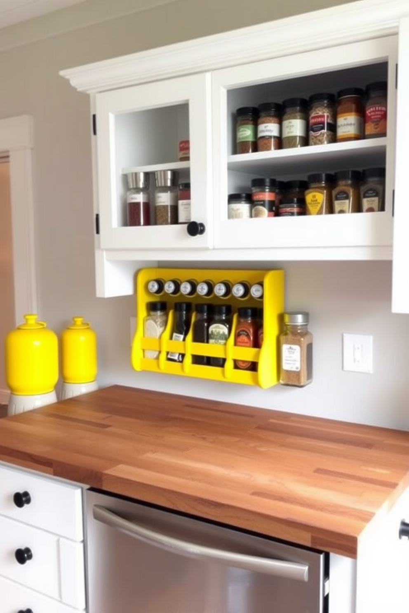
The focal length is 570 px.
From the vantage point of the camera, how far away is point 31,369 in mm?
1911

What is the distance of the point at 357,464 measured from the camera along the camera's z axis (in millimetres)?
1343

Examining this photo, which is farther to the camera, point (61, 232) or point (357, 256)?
point (61, 232)

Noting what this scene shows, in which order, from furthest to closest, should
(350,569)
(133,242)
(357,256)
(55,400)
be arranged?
(55,400)
(133,242)
(357,256)
(350,569)

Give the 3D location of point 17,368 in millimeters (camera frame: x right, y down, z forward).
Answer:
(-624, 208, 1911)

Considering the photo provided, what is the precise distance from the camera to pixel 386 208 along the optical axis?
1.28m

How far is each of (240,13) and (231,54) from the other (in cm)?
42

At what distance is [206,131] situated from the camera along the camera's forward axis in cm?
149

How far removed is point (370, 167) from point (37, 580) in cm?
138

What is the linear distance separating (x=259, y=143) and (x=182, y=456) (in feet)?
2.70

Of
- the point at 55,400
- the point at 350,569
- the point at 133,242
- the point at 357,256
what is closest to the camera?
the point at 350,569

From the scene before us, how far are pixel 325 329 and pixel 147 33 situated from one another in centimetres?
116

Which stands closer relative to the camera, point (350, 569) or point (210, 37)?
point (350, 569)

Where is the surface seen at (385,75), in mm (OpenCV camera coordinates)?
(450, -574, 1419)

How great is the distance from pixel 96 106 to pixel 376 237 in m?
0.93

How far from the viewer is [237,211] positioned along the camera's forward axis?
1.51 meters

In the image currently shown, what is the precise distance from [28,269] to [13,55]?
2.81ft

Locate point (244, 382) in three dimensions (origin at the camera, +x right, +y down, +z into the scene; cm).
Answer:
(12, 22, 168)

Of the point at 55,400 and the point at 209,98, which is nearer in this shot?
the point at 209,98

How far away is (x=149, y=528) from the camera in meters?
1.28

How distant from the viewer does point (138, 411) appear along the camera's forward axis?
1.81 m

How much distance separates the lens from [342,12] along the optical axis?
4.13ft

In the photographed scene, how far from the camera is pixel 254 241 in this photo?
1.46 meters
